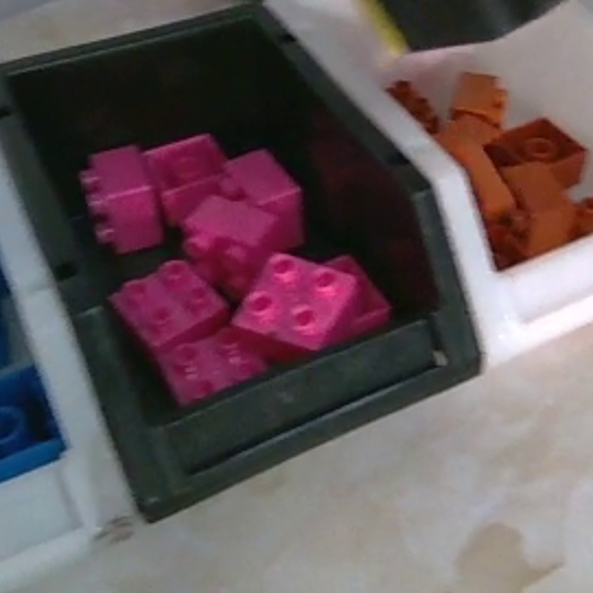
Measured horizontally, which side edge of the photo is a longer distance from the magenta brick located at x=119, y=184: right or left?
right
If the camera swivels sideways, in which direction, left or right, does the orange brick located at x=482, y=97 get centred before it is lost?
right
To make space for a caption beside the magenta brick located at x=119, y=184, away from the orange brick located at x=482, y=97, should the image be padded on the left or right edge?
left
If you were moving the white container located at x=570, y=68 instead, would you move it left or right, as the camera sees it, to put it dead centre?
left
